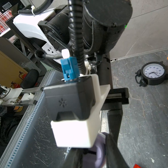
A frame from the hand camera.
**In the left-right direction, how far is the alarm clock seen at column 153, row 73 from the fingers?
[1] 0.262 meters to the right [2] 0.262 meters to the left**
[1]

